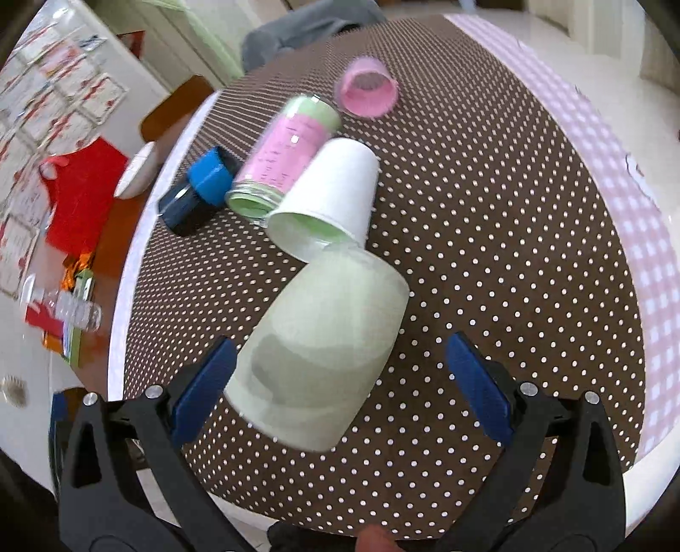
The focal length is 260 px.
Judged by distance to the camera, the white cup at (327, 207) versus the pink cup at (366, 91) is closer.
direction to move the dotted brown cloth at (492, 219) to reach the white cup at (327, 207), left or right: left
From the dotted brown cloth at (492, 219), the spot where the pink cup at (366, 91) is lies, in the camera's frame, 8.6 cm left, 16.4 cm up and 7.9 cm forward.
In image terms, the vertical direction the white cup at (327, 207) must move to reach the pink cup at (366, 91) is up.
